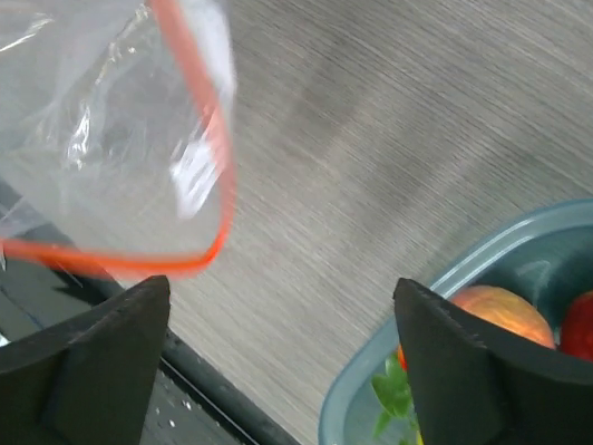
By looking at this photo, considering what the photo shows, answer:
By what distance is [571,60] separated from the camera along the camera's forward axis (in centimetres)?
26.7

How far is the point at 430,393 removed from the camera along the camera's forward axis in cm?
11.3

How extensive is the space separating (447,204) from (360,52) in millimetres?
120

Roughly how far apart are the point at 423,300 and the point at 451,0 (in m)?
0.239

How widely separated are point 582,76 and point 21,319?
1.703 ft

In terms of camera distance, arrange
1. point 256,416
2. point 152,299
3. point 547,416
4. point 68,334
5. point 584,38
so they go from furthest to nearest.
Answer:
point 256,416 → point 584,38 → point 152,299 → point 68,334 → point 547,416

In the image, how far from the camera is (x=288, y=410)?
361 mm

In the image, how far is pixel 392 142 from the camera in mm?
305

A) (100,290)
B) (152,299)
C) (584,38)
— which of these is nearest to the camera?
(152,299)

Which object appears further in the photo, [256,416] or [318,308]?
[256,416]

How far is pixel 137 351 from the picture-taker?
0.118 metres

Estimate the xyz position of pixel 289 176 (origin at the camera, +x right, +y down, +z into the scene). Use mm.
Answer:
(-6, -34, 331)

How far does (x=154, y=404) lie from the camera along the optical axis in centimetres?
40.4

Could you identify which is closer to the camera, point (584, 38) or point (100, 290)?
point (584, 38)

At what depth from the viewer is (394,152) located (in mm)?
306

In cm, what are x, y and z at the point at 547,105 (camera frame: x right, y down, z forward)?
(15.7, -7.3, 27.4)

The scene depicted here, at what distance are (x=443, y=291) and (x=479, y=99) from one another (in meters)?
0.135

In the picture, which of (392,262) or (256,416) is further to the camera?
(256,416)

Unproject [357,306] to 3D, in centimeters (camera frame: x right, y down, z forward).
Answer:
(4.6, 6.3, 33.0)

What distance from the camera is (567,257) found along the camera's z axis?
0.926 ft

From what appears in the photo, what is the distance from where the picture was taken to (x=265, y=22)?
1.048 ft

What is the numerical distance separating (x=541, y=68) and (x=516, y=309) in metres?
0.149

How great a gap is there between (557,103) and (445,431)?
0.805 ft
